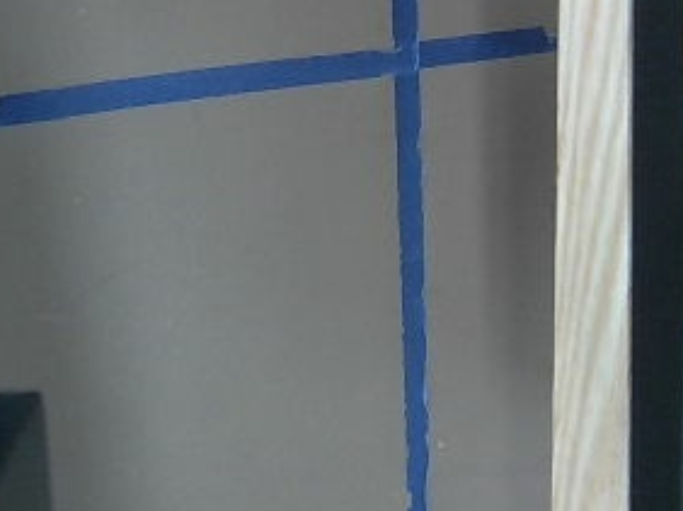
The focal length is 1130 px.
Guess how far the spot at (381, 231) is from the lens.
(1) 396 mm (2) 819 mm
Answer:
1
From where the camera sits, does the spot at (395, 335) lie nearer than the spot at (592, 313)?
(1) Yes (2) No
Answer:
2
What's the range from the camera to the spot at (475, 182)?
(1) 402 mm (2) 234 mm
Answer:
1
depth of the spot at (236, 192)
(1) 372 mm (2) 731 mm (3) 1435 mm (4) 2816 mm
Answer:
1
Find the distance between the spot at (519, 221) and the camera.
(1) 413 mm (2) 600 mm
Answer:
1
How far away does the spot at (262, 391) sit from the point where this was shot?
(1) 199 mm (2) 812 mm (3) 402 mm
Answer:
3
